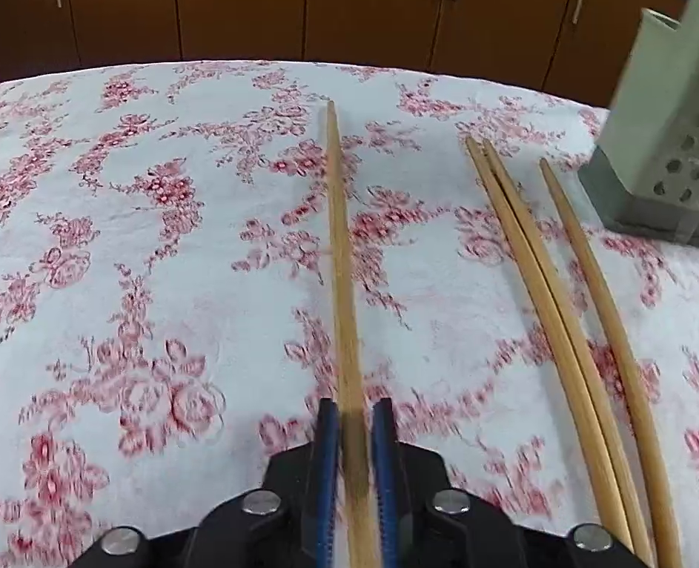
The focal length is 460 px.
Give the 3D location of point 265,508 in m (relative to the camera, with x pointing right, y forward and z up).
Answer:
(-0.015, 0.074, -0.040)

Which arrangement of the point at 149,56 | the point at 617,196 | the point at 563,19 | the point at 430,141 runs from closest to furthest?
the point at 617,196 → the point at 430,141 → the point at 563,19 → the point at 149,56

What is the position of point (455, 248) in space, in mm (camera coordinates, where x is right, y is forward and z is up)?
(43, 183, 15)

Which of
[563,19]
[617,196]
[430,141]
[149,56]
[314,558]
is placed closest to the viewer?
[314,558]

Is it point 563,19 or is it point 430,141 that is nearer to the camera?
point 430,141

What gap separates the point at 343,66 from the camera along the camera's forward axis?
0.285 metres

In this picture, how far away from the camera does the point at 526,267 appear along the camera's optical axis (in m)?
0.176

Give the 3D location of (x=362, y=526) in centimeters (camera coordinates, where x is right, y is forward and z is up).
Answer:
(0.3, 10.8, -6.4)

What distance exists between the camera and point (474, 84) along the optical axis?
0.289 metres

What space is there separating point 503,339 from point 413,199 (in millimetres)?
78

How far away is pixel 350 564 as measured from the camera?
102 millimetres

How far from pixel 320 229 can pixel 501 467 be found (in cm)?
11.2

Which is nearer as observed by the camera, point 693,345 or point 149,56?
point 693,345

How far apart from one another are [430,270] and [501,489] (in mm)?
86

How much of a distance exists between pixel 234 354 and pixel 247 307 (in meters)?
0.019

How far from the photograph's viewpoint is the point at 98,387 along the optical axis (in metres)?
0.128

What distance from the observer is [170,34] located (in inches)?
45.64

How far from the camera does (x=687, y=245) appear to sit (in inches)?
8.17

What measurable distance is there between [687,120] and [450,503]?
7.49 inches

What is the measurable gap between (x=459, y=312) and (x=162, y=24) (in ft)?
4.565

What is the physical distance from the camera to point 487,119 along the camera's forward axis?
25.8 centimetres

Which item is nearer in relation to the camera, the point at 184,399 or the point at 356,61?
the point at 184,399

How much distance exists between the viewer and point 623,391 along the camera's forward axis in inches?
5.66
